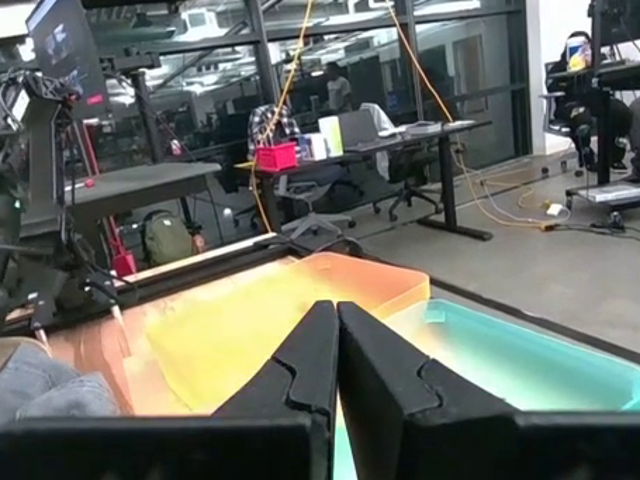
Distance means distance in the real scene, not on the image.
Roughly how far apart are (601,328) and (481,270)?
2.918 feet

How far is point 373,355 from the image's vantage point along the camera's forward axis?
77 millimetres

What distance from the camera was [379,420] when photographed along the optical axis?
0.237ft

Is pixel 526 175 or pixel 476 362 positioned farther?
pixel 526 175

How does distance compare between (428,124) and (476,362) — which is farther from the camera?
(428,124)

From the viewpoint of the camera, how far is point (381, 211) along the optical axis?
15.098ft

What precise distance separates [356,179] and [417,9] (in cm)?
237.1

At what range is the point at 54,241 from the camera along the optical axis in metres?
0.618

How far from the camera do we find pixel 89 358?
0.584 m

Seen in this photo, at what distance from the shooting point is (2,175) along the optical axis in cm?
52.7

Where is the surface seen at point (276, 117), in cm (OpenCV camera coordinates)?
(-28.8, -80.3, 299.8)

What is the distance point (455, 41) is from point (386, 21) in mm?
937

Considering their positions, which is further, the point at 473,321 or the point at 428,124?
the point at 428,124

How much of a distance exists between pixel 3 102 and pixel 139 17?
3.763m

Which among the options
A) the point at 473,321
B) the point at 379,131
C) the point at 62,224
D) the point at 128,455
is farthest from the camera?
the point at 379,131

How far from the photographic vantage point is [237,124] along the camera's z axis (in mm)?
4152

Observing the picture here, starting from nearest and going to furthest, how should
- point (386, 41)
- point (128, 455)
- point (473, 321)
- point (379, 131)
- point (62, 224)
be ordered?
point (128, 455)
point (473, 321)
point (62, 224)
point (379, 131)
point (386, 41)

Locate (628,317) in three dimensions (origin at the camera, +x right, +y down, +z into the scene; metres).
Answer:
(1.501, 0.378, 2.286)

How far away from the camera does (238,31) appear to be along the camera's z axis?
13.256 feet

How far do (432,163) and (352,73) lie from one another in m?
1.398

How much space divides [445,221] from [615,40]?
1.796 metres

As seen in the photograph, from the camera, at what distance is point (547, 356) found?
0.344 metres

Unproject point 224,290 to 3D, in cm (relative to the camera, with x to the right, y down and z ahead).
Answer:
(-15.8, 8.3, 75.0)
